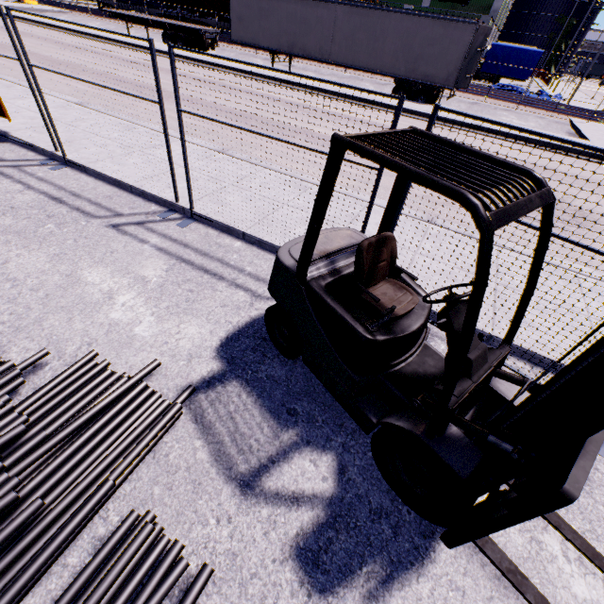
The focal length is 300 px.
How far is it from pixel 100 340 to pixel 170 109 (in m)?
10.2

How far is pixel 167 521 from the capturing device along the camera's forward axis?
7.02ft

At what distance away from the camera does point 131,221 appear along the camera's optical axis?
4.85 m

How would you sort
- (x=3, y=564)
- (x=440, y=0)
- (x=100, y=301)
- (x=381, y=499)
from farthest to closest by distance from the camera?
(x=440, y=0) > (x=100, y=301) > (x=381, y=499) > (x=3, y=564)

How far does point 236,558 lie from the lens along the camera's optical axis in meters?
2.04

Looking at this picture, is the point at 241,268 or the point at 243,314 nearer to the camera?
the point at 243,314

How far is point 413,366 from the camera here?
2.55 meters

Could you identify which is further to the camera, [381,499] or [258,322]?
[258,322]

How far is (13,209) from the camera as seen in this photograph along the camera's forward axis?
4691 millimetres

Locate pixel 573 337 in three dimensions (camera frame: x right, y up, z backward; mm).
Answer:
(3503, -457, -3898)

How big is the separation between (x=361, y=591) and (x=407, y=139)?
3.07 meters

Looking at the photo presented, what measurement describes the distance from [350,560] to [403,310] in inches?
71.5

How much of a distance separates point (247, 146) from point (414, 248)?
6001mm

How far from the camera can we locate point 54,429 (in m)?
2.38

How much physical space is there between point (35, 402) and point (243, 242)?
3.19 m

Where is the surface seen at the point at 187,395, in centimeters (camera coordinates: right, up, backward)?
(-103, -84, -271)

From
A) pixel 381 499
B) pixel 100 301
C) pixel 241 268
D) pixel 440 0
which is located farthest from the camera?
pixel 440 0

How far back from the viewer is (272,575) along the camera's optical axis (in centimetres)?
200

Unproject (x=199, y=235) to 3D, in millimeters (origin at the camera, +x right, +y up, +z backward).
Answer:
(-1626, 1057, -4797)

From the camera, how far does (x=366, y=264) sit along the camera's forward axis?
2346 millimetres

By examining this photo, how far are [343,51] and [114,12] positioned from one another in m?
19.6

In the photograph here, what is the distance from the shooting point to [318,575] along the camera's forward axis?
203cm

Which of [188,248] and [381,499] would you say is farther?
[188,248]
